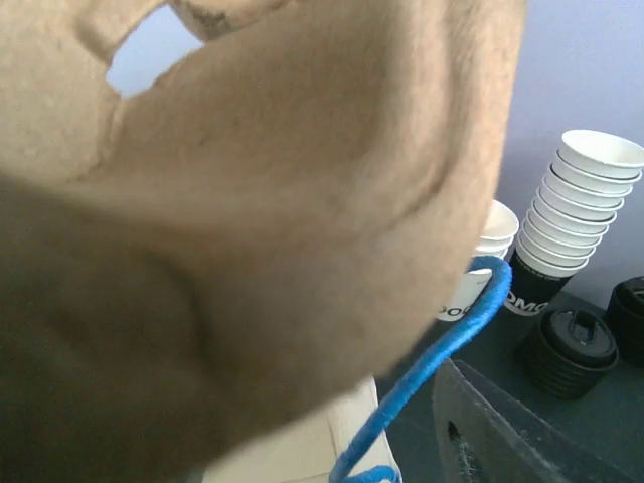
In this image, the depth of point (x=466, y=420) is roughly 7.3 centimeters.
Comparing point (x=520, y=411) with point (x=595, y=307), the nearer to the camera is point (x=520, y=411).
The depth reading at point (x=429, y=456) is 41.0 centimeters.
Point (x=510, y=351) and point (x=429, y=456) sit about 18.8 centimeters from each other.
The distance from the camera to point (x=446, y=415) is 8.5 centimeters.
